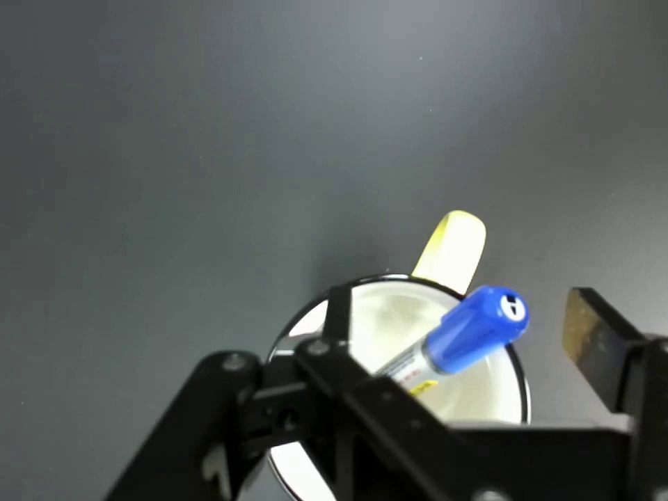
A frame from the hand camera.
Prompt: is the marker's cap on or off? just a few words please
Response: the cap is on

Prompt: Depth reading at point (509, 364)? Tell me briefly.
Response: Point (509, 364) sits about 17.1 cm away.

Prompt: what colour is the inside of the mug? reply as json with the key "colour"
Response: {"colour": "white"}

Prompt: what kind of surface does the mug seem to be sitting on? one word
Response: table

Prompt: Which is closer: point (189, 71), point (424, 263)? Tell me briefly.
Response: Point (424, 263) is nearer.

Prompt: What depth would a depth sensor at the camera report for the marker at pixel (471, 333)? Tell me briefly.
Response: I'd say 15.2 cm.

